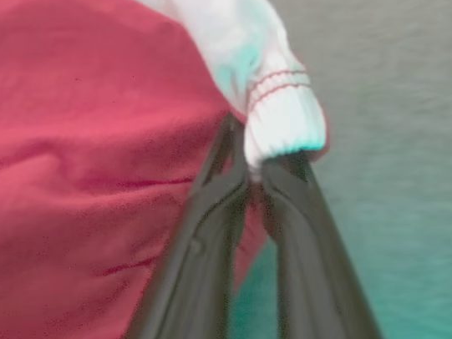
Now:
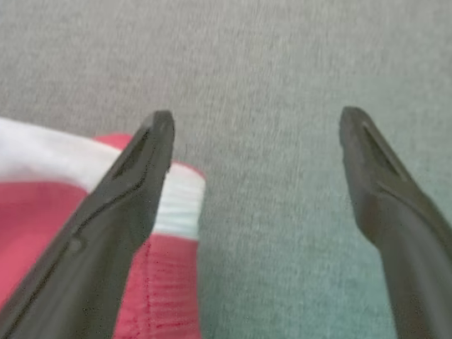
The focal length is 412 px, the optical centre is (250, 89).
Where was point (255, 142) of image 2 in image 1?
[426, 91]
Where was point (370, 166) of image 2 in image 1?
on the gripper
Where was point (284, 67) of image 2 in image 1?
[451, 4]
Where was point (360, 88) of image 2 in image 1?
out of view
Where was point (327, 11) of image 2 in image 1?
out of view
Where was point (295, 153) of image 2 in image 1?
out of view
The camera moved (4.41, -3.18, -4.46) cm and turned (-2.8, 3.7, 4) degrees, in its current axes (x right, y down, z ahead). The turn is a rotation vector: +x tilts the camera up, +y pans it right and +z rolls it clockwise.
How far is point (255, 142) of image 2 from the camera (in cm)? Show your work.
Match in image 1: (426, 91)
Lens distortion: small
Without the rotation = (426, 91) rotated by (2.8, -3.7, -4) degrees = (395, 60)
Parallax in x = 395 − 255 = 140 px
Pixels from centre = 395 − 250 = 145 px
Depth = (focal length × move right − pixels from centre × move ahead) / parallax = (412 × 4.41 − 145 × (-4.46)) / 140 = (1816.92 − (-646.7)) / 140 = 2463.62 / 140 = 17.6 cm
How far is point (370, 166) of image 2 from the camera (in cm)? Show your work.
Match in image 1: it moves with the camera, so can't triangulate
Estimated depth ≈ 8.8 cm
